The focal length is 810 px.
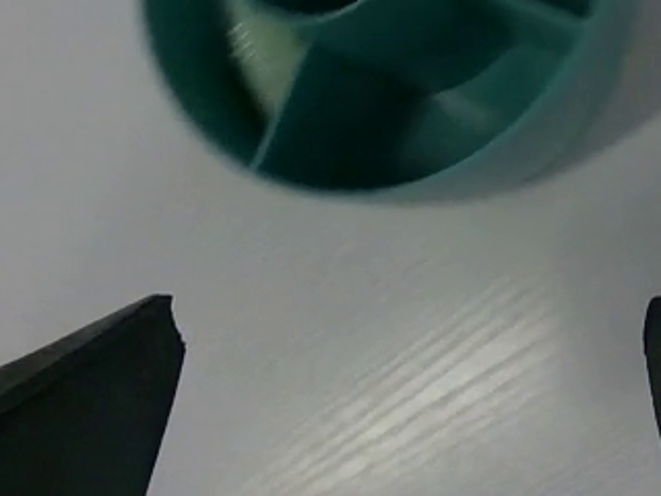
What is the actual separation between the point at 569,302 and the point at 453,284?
4.5cm

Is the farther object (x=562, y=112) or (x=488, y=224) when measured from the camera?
(x=488, y=224)

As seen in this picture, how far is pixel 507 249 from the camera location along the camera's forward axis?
0.300 m

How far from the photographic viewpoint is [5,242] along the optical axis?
408 mm

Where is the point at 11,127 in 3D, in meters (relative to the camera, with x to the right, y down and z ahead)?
(-0.151, -0.058, 0.409)

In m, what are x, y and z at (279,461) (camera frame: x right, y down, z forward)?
(-0.020, 0.087, 0.340)

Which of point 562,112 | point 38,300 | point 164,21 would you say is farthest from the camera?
point 38,300

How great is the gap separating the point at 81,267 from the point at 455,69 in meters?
0.209

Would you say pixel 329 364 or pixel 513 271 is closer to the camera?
pixel 513 271

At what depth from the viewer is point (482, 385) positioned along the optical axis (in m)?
0.303

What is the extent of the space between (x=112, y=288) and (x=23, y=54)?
125 millimetres

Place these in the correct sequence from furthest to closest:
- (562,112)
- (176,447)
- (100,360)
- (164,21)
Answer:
(176,447), (164,21), (562,112), (100,360)

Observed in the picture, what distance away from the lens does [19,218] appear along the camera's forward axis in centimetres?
40.5

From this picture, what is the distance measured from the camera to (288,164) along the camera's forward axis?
9.80 inches

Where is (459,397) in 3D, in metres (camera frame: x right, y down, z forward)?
(0.049, 0.057, 0.307)

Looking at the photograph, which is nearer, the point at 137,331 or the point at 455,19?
the point at 137,331

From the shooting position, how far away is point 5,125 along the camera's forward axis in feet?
1.348

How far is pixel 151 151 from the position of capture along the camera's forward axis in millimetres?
372

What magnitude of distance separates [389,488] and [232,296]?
0.337 ft

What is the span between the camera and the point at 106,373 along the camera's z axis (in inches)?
4.88

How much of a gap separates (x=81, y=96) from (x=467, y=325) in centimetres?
21.2

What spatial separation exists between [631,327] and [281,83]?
0.487ft

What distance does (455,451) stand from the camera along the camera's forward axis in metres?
0.307
